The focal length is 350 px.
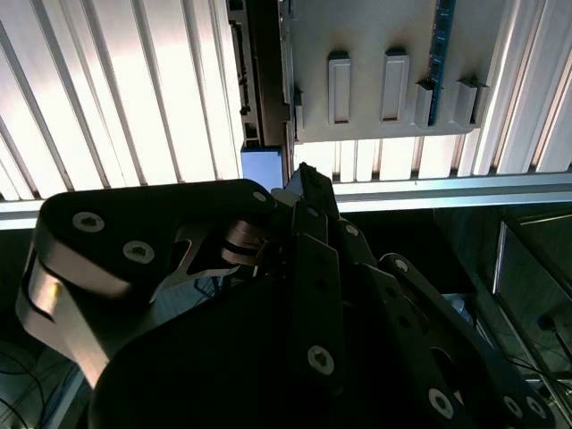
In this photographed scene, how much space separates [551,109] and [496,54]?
8.2 cm

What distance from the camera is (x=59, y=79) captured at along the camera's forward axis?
0.306 metres

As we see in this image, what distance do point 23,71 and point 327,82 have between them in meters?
0.262

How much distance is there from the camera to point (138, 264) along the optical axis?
0.071 meters

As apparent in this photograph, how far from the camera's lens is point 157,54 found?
295 mm

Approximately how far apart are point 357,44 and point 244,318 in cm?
26.8

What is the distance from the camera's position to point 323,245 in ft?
0.328

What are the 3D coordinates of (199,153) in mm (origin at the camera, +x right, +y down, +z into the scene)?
(-83, -58, 345)

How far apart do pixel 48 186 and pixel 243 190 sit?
1.130 ft

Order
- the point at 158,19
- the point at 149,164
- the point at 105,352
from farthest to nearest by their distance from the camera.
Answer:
the point at 149,164, the point at 158,19, the point at 105,352

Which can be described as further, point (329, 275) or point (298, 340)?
point (329, 275)

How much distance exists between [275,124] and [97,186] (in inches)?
10.66

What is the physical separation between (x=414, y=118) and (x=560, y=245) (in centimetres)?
133.2

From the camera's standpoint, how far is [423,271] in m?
1.131

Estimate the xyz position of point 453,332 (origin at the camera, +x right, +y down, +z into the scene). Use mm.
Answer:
(46, 33, 97)

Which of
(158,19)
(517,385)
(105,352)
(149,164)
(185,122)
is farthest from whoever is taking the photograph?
(149,164)

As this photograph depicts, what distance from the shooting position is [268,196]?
0.380ft

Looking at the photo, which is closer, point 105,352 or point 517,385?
point 105,352

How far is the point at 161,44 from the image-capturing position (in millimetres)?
291

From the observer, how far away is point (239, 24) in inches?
5.87

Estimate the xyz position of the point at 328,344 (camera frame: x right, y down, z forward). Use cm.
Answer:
(0.8, 2.5, 6.8)

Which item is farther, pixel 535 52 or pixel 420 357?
pixel 535 52

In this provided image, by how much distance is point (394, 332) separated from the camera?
0.078 m
